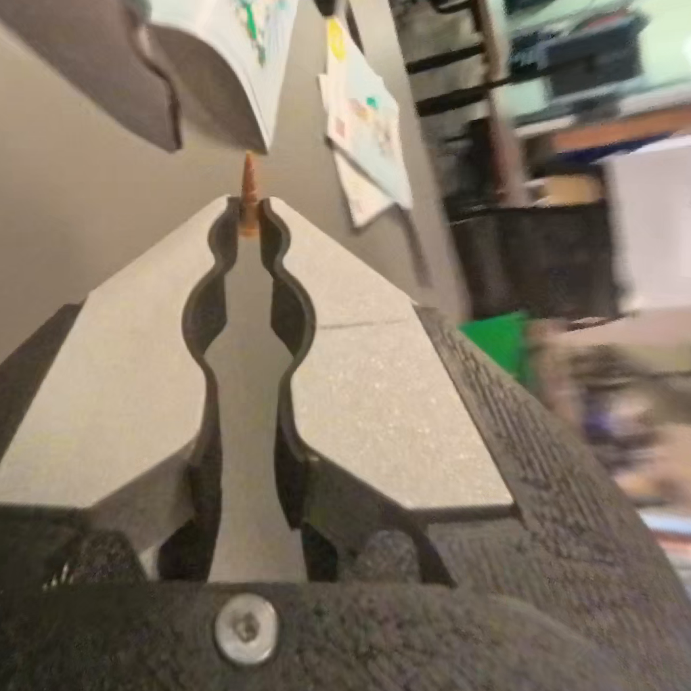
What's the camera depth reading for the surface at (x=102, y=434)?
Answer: around 72 mm
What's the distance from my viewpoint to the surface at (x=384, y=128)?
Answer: around 538 mm
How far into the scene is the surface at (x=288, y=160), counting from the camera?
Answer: around 351 mm
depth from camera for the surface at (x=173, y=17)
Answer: around 225 mm
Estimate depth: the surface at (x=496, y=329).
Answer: around 512 mm
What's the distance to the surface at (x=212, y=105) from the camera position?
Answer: around 272 mm
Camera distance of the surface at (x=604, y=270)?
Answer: around 2053 mm
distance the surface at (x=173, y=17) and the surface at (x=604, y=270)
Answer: around 2062 mm
